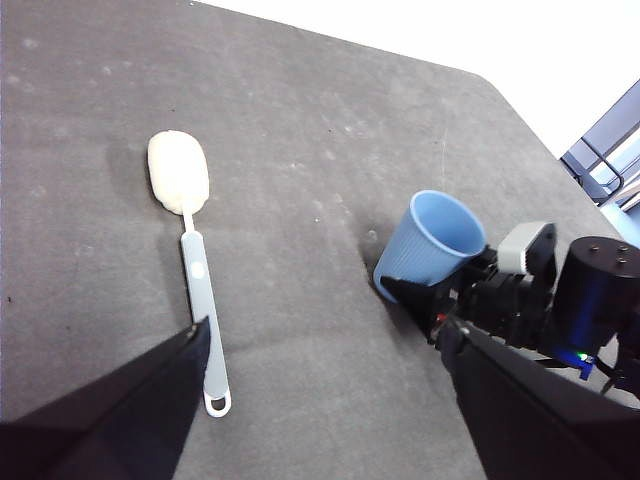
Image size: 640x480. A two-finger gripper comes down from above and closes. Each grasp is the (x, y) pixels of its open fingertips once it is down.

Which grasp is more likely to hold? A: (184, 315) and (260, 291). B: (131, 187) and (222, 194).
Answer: B

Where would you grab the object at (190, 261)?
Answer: [[143, 196], [216, 194]]

